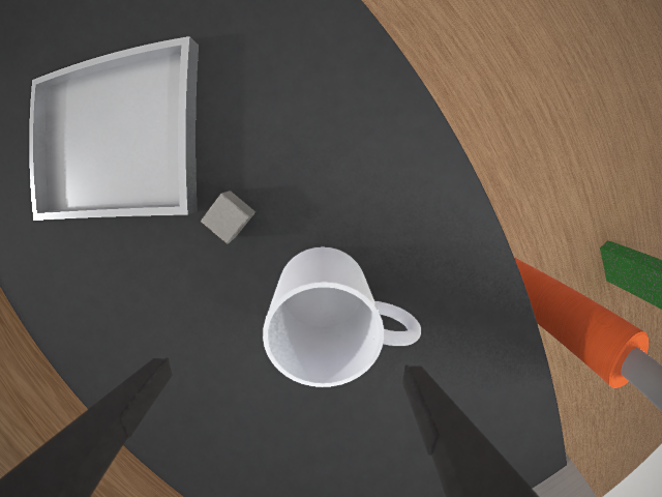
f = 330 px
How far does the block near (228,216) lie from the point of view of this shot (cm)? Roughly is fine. 23 centimetres
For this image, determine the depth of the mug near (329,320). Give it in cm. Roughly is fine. 28 centimetres
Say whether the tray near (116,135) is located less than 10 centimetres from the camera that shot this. no
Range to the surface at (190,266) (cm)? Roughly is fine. 27 centimetres
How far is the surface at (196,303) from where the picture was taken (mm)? 276 millimetres
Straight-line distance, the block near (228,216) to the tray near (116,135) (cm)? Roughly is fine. 14 centimetres
